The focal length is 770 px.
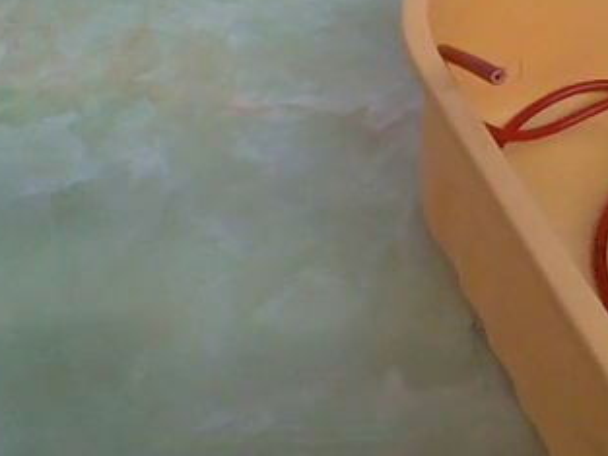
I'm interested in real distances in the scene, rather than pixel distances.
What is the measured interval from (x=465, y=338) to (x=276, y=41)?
0.12 metres

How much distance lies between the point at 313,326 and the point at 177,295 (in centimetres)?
3.5

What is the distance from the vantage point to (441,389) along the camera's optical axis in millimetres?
177

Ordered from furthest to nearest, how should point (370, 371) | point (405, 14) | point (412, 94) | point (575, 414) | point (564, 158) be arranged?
point (412, 94), point (564, 158), point (370, 371), point (405, 14), point (575, 414)

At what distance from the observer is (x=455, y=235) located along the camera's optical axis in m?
0.17

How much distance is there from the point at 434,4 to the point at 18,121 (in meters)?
0.13

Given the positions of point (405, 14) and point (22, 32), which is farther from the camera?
point (22, 32)

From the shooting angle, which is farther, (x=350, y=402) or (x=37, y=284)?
(x=37, y=284)

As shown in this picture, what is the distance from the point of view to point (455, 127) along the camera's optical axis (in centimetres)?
13.7

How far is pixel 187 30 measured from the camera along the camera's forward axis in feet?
0.84

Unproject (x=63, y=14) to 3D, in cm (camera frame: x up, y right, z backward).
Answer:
(7.4, -8.3, -26.3)

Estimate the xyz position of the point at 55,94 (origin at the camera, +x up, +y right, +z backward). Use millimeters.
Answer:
(42, -77, -238)

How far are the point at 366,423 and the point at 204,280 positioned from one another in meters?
0.06

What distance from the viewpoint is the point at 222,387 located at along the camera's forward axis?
178mm

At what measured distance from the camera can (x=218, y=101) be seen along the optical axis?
9.27 inches

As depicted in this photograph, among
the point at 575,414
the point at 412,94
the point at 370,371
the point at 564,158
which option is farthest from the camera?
the point at 412,94

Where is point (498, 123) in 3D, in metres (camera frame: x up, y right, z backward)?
(0.030, 0.056, -0.215)

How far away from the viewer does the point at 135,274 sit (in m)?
0.20

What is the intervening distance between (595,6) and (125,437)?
0.534ft

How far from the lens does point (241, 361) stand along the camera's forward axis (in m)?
0.18

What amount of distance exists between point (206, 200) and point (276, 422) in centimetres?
6.7

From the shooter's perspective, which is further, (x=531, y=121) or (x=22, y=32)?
(x=22, y=32)

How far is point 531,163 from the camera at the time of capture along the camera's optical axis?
212mm
